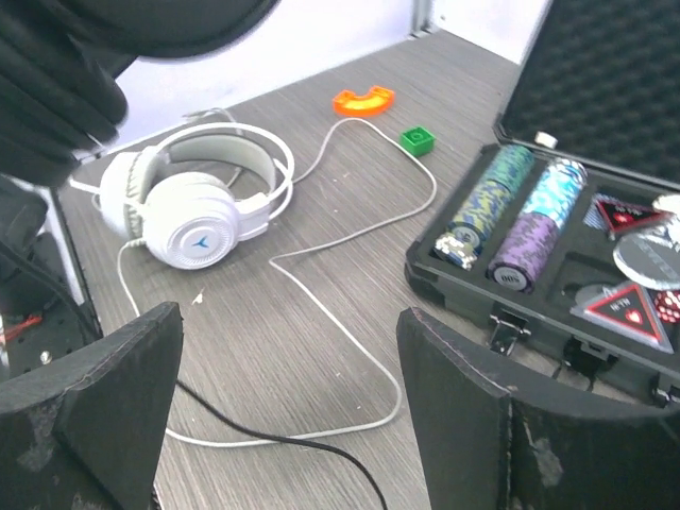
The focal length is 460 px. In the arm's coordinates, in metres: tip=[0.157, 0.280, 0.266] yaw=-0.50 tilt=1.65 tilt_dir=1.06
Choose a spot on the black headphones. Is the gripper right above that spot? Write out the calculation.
Black headphones: at (32, 101)
Where the gripper would land: below the image
Gap right in the image ≈ -0.058 m
Gap up in the image ≈ 0.019 m
Image right, in the arm's axes = (cos(yaw), sin(yaw)) = (cos(-0.50), sin(-0.50)) = (0.878, -0.479)
Image up, in the arm's axes = (-sin(yaw), cos(yaw)) = (0.479, 0.878)
Move = gap right × image right + gap up × image up = -0.058 × (0.878, -0.479) + 0.019 × (0.479, 0.878) = (-0.042, 0.044) m
Goal = tip + move = (0.157, 0.280) + (-0.042, 0.044) = (0.115, 0.324) m
Distance to move = √((-0.042)² + 0.044²) = 0.061 m
Lined up (within 0.02 m)? 0.061 ≥ 0.02, so no
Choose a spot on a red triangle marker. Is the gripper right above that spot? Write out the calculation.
Red triangle marker: at (619, 310)
Where the gripper would land: below the image
Gap right in the image ≈ 0.248 m
Gap up in the image ≈ 0.133 m
Image right, in the arm's axes = (cos(yaw), sin(yaw)) = (cos(-0.50), sin(-0.50)) = (0.878, -0.479)
Image up, in the arm's axes = (-sin(yaw), cos(yaw)) = (0.479, 0.878)
Move = gap right × image right + gap up × image up = 0.248 × (0.878, -0.479) + 0.133 × (0.479, 0.878) = (0.281, -0.002) m
Goal = tip + move = (0.157, 0.280) + (0.281, -0.002) = (0.438, 0.278) m
Distance to move = √(0.281² + (-0.002)²) = 0.281 m
Lined up (within 0.02 m)? 0.281 ≥ 0.02, so no
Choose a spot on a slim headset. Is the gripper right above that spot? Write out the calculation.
Slim headset: at (169, 209)
Where the gripper would land: below the image
Gap right in the image ≈ -0.127 m
Gap up in the image ≈ 0.244 m
Image right, in the arm's axes = (cos(yaw), sin(yaw)) = (cos(-0.50), sin(-0.50)) = (0.878, -0.479)
Image up, in the arm's axes = (-sin(yaw), cos(yaw)) = (0.479, 0.878)
Move = gap right × image right + gap up × image up = -0.127 × (0.878, -0.479) + 0.244 × (0.479, 0.878) = (0.005, 0.275) m
Goal = tip + move = (0.157, 0.280) + (0.005, 0.275) = (0.162, 0.555) m
Distance to move = √(0.005² + 0.275²) = 0.275 m
Lined up (within 0.02 m)? 0.275 ≥ 0.02, so no
